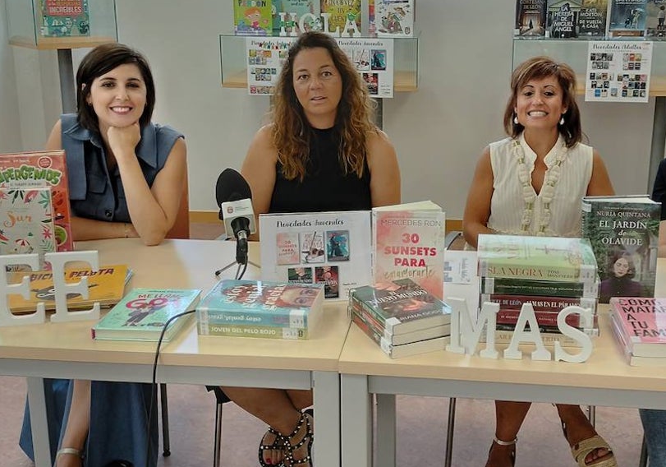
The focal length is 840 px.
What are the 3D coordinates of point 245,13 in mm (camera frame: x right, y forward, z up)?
(-455, 4398, 1142)

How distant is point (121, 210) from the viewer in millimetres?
2478

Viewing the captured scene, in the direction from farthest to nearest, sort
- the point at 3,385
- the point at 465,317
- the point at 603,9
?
the point at 603,9
the point at 3,385
the point at 465,317

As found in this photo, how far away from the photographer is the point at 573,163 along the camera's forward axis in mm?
2537

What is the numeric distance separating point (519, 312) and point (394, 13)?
3052 millimetres

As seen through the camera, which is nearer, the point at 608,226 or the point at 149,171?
the point at 608,226

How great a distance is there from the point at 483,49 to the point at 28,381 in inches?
128

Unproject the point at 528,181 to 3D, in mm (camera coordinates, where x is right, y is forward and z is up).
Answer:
(596, 2546, 159)

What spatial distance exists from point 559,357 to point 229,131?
3771 mm

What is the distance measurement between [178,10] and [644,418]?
3.72 m

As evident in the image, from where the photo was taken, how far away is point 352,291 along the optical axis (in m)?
1.82

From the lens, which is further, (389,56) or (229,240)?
(389,56)

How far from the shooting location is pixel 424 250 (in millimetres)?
1812

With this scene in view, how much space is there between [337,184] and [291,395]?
0.67m

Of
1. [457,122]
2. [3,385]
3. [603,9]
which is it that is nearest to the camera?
[3,385]

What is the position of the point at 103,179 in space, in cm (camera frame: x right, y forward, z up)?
(-66, 248, 16)

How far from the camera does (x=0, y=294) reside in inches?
71.5

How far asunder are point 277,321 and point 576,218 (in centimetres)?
120

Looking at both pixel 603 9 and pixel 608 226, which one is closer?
pixel 608 226

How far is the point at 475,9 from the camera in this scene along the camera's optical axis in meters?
4.69

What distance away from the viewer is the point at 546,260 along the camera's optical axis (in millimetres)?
1674

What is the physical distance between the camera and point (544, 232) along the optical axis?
2496mm

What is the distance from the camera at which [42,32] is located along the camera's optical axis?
4.37m
